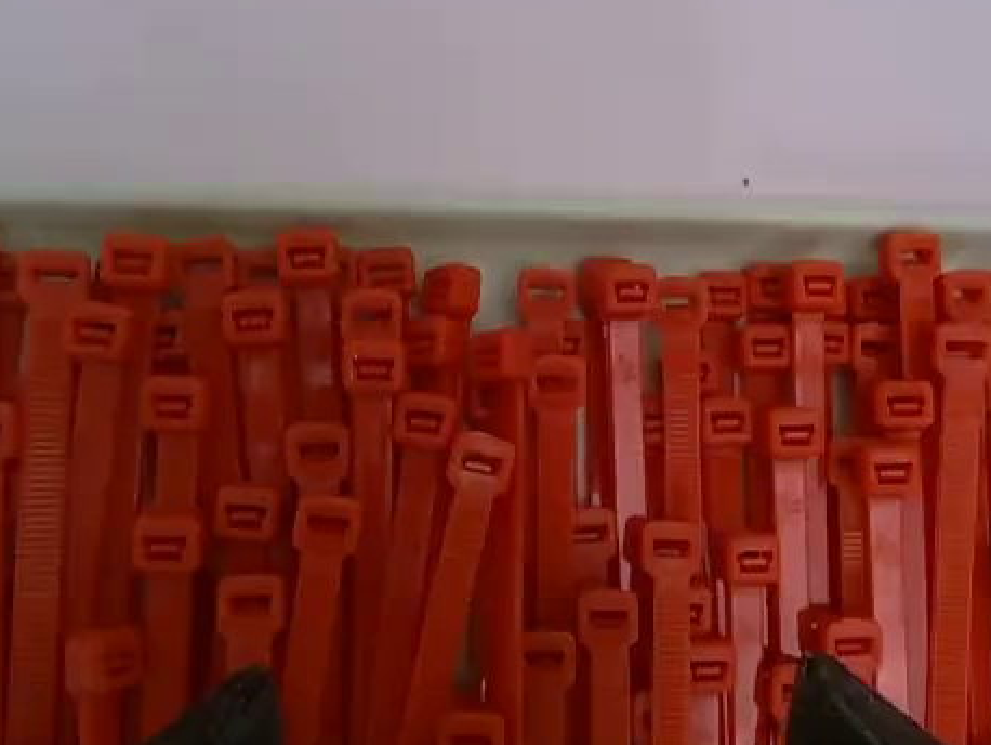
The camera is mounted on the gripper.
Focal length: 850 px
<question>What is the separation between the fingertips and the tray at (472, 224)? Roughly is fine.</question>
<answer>Around 78 mm.</answer>
